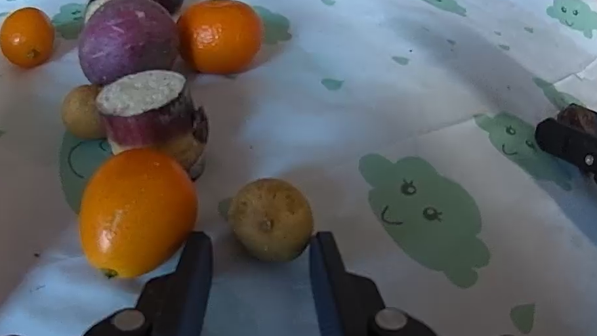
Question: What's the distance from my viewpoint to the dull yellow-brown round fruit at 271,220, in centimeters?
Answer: about 11.5 centimeters

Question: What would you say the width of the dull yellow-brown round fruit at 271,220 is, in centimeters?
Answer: about 2.7 centimeters

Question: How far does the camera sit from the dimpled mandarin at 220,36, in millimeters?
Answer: about 196 millimeters

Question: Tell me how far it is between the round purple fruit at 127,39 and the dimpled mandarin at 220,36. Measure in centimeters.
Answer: about 5.2 centimeters

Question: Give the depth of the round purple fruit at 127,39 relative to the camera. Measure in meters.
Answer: about 0.161 meters

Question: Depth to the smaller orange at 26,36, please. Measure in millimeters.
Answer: about 200 millimeters

